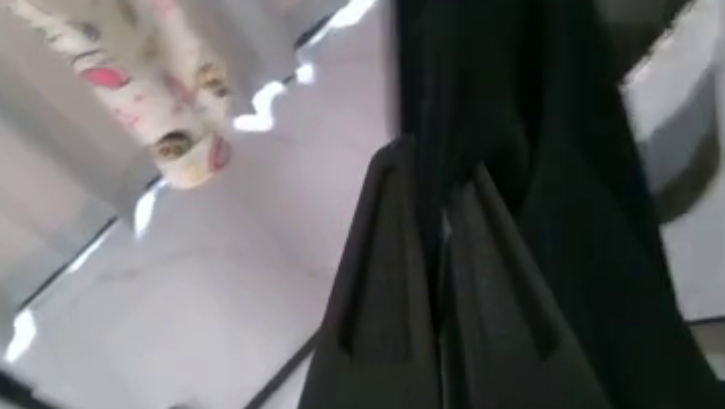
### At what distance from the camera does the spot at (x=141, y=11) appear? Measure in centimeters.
Its depth is about 67.4 centimeters.

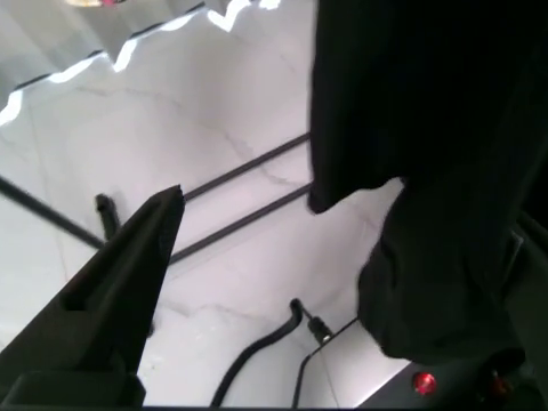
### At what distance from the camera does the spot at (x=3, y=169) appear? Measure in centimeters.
Its depth is about 109.5 centimeters.

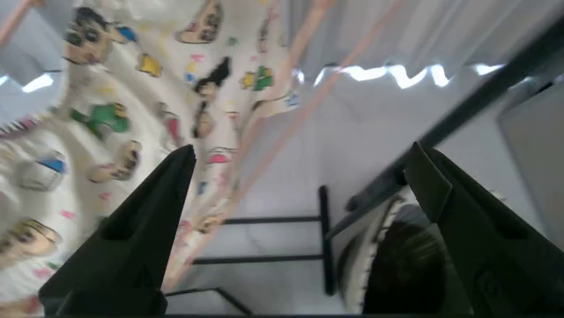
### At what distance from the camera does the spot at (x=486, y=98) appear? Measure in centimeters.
Its depth is about 27.6 centimeters.

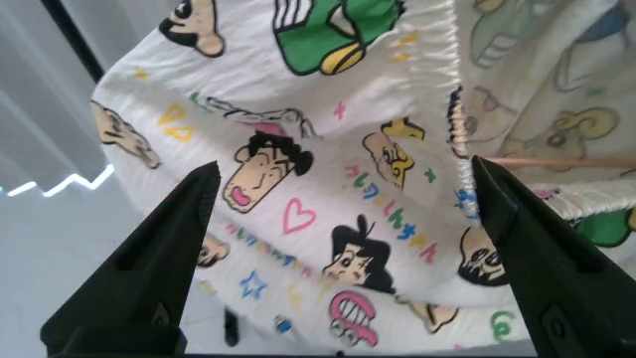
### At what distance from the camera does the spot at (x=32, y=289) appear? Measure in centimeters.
Its depth is about 110.8 centimeters.

